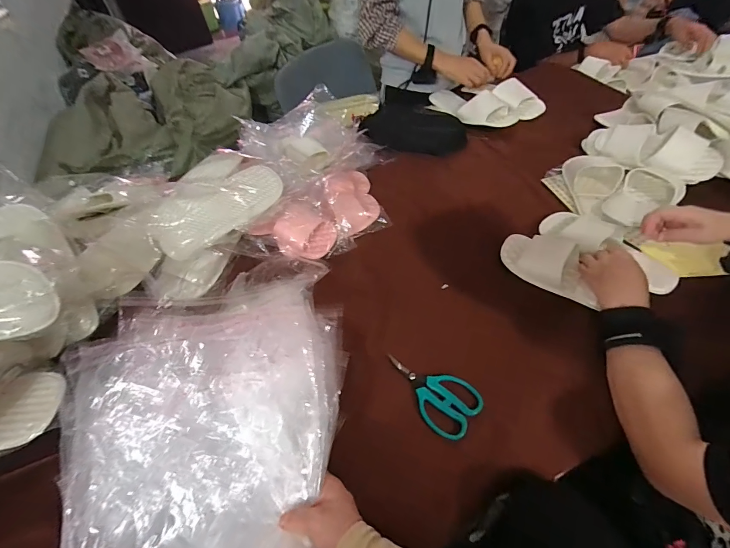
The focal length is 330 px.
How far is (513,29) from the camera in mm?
1567

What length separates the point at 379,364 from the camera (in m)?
0.53

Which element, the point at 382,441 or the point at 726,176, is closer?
the point at 382,441

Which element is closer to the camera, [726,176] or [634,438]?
[634,438]

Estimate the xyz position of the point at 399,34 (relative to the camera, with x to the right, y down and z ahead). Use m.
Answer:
(0.095, -0.658, 0.911)

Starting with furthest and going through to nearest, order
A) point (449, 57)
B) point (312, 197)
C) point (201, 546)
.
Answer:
1. point (449, 57)
2. point (312, 197)
3. point (201, 546)

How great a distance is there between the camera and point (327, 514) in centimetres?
34.5

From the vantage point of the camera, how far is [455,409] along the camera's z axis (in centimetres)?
47.7

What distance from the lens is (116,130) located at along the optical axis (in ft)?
5.18

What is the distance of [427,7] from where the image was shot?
91.5 centimetres

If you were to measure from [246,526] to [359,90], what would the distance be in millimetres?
1855

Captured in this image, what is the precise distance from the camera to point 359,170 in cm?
83.7

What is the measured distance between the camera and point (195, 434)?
1.312 ft

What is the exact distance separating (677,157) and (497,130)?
0.39 meters

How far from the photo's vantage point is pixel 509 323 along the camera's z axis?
54.9 centimetres

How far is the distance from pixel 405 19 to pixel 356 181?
0.53m

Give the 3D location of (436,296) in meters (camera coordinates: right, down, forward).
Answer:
(0.131, 0.041, 0.610)

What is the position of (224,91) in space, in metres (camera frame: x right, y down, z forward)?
(-0.729, -0.944, 1.720)

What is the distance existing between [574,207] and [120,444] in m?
0.87

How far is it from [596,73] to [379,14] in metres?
0.76

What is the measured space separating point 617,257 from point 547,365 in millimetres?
213

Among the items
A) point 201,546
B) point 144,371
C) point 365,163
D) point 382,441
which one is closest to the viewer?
point 201,546

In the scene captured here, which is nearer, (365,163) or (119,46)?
(365,163)
